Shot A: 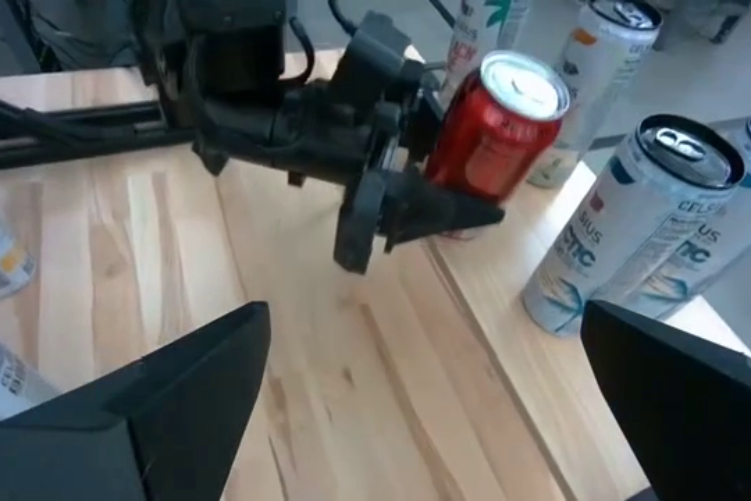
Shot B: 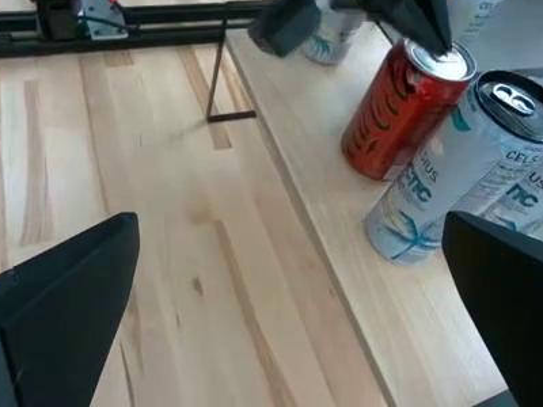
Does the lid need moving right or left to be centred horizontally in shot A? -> left
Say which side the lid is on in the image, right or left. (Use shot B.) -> right
